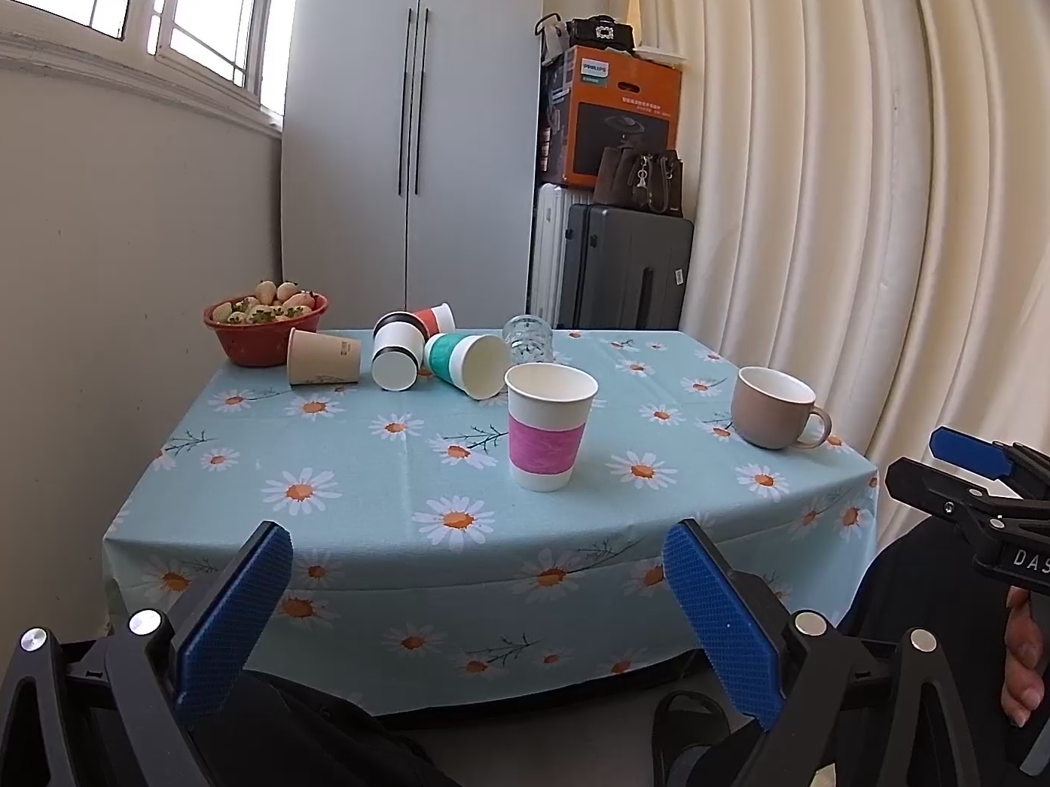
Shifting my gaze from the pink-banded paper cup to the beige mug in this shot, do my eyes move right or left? right
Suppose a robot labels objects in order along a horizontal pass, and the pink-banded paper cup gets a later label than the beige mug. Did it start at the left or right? right
